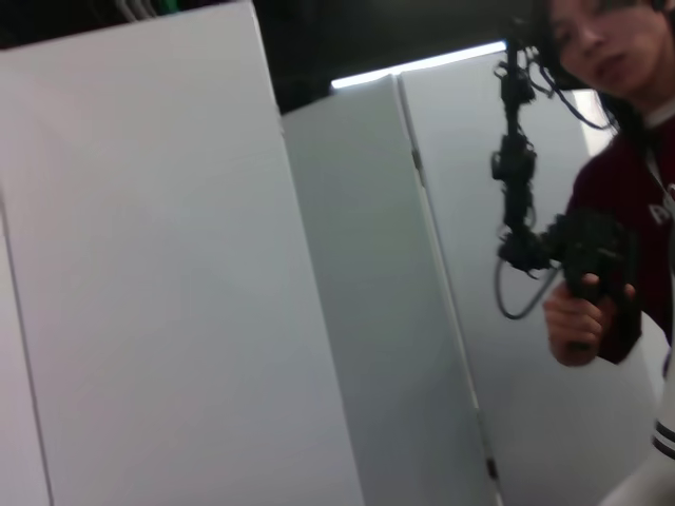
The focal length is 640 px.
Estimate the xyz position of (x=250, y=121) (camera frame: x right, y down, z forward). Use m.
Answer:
(-0.108, -0.181, 0.867)

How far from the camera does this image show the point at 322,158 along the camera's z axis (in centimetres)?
154.2

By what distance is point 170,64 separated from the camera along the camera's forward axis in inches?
34.20

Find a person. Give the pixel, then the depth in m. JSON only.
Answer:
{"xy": [612, 179], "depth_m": 0.992}

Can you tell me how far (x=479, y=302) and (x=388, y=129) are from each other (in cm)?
45.1

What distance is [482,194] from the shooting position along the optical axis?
1.46 metres

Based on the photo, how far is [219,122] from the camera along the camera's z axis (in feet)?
2.84

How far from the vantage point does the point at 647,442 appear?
1.38 meters

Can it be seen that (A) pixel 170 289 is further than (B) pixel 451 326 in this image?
No

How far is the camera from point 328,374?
0.85m

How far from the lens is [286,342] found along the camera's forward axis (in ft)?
2.79

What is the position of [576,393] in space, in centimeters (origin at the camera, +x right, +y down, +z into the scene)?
(53.3, 29.9, 140.4)

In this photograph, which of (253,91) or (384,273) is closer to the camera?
(253,91)

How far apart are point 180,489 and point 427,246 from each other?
83.6cm

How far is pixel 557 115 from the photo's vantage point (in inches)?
56.53

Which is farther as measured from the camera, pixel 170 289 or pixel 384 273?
pixel 384 273

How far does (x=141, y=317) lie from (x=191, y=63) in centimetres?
34.7

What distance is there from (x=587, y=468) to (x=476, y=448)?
9.29 inches
